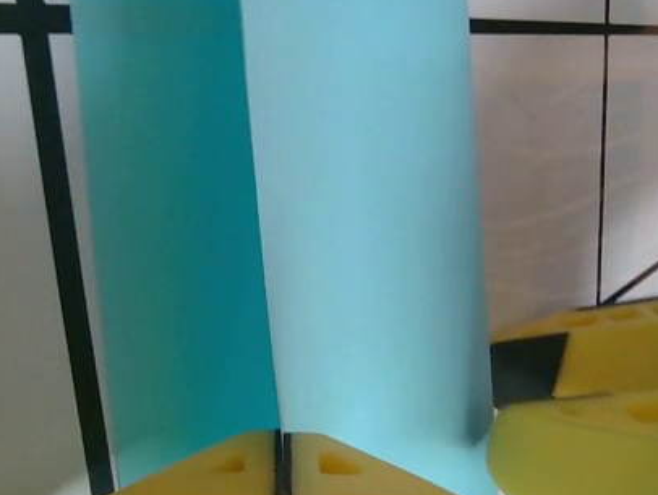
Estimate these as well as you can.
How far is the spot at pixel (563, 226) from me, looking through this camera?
8.5 in

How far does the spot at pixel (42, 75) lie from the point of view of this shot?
3.3 in

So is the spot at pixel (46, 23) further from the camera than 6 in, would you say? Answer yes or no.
no

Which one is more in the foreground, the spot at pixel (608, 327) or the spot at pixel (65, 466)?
the spot at pixel (65, 466)

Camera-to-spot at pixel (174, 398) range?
4.1 in

